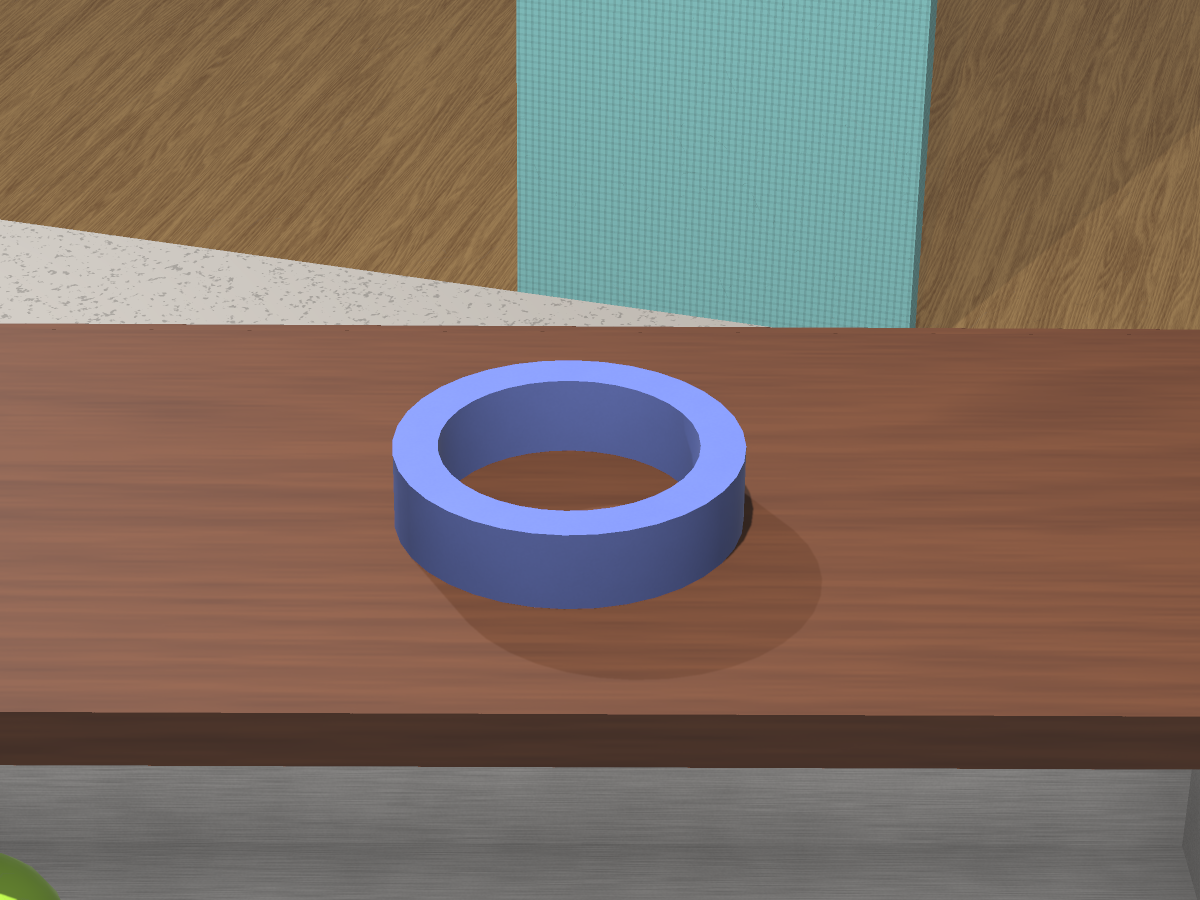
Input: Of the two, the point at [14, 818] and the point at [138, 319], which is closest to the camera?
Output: The point at [14, 818].
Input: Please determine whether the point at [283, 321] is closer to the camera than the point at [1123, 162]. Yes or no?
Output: Yes.
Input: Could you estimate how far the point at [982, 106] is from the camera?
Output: 4.20 metres.
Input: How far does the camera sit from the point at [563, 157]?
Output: 3.54 metres.
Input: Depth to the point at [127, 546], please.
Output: 0.88 metres.
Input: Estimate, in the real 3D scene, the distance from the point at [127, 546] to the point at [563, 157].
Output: 2.69 metres.
